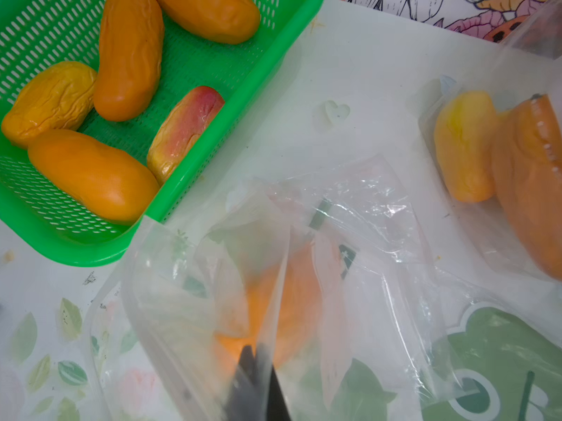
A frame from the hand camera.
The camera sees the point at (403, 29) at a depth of 36.8 centimetres.
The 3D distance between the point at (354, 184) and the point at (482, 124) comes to 13.6 centimetres.
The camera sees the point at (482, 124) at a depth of 27.9 centimetres.
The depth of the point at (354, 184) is 30.3 centimetres.
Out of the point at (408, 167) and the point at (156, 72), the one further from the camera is the point at (408, 167).
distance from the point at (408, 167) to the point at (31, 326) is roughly 47.1 centimetres
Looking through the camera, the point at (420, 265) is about 29.0 centimetres away.
